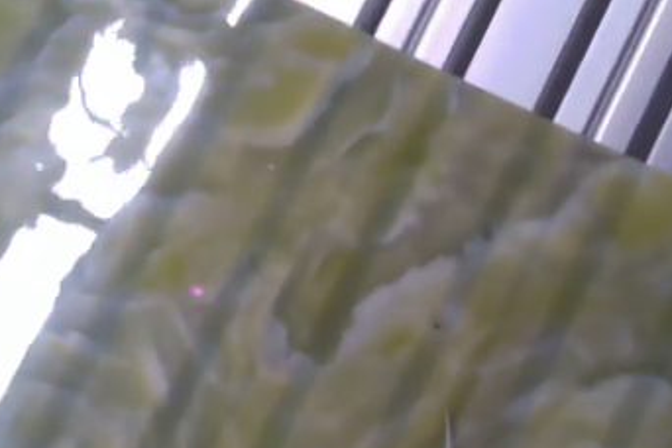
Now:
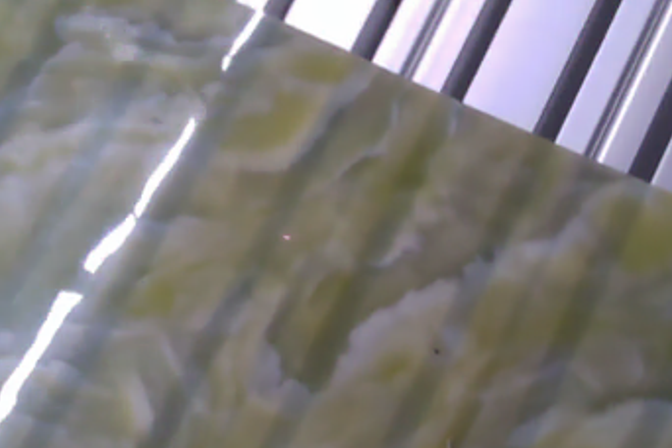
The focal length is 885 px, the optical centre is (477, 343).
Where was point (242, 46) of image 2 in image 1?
[246, 20]
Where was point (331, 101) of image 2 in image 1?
[334, 77]
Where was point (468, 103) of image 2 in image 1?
[469, 80]
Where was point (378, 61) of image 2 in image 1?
[380, 37]
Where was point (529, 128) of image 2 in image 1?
[528, 106]
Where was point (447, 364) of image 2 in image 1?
[446, 338]
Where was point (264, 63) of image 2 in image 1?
[268, 38]
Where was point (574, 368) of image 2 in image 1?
[568, 343]
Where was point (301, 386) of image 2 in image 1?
[307, 358]
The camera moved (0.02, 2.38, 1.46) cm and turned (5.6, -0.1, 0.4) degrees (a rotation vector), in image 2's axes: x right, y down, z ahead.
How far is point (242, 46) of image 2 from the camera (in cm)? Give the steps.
Match in image 1: (246, 20)
Lens distortion: small
Without the rotation = (246, 20) rotated by (-5.6, 0.1, -0.4) degrees = (253, 117)
Parallax in y = 117 - 46 = 71 px
Pixels from centre = 117 - 343 = -226 px
Depth = (focal length * move down - pixels from centre * move ahead) / parallax = (885 * 2.38 - (-226) * 1.46) / 71 = (2106.3 - (-329.96)) / 71 = 2436.26 / 71 = 34.3 cm
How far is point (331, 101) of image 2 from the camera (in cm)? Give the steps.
Match in image 1: (334, 77)
Lens distortion: small
Without the rotation = (334, 77) rotated by (-5.6, 0.1, -0.4) degrees = (337, 170)
Parallax in y = 170 - 101 = 69 px
Pixels from centre = 170 - 343 = -173 px
Depth = (focal length * move down - pixels from centre * move ahead) / parallax = (885 * 2.38 - (-173) * 1.46) / 69 = (2106.3 - (-252.58)) / 69 = 2358.88 / 69 = 34.2 cm
